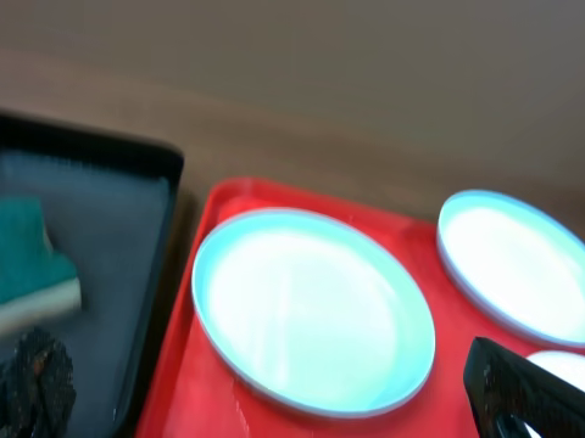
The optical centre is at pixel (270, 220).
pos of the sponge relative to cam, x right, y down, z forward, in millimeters (-143, 34, 226)
